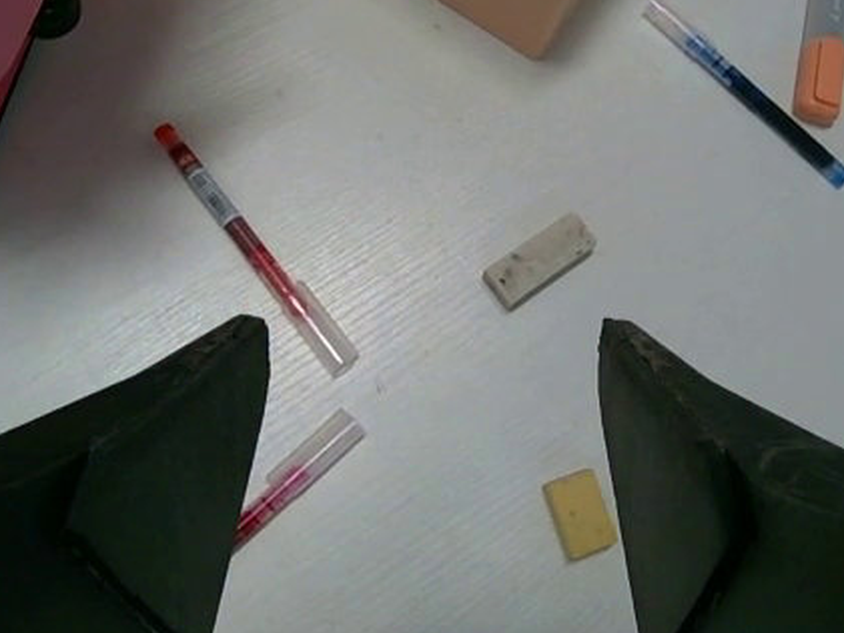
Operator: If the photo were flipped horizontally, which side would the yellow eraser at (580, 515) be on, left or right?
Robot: left
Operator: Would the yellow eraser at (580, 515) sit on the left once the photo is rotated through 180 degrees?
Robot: yes
